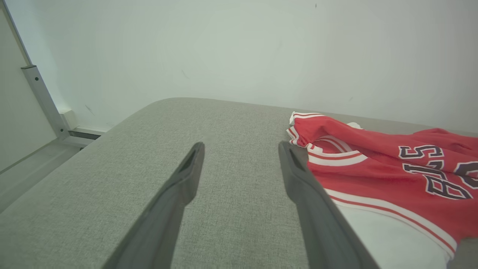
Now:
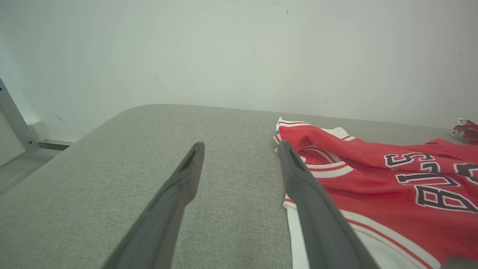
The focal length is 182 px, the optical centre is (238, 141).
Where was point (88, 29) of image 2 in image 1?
[119, 23]
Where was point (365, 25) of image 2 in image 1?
[398, 22]
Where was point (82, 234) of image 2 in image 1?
[123, 216]
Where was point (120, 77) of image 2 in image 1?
[146, 71]
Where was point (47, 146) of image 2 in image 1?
[76, 134]
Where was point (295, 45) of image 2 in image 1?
[323, 41]
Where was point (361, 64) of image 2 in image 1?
[391, 62]
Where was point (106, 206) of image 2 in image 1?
[144, 191]
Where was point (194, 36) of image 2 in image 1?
[221, 30]
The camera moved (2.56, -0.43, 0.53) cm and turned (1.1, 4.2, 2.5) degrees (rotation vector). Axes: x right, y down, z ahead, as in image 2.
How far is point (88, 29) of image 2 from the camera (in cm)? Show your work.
In image 1: (119, 23)
Lens distortion: too large to triangulate
Depth: about 56.2 cm
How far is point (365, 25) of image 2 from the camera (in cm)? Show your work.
In image 1: (398, 22)
Lens distortion: too large to triangulate
Depth: about 51.4 cm
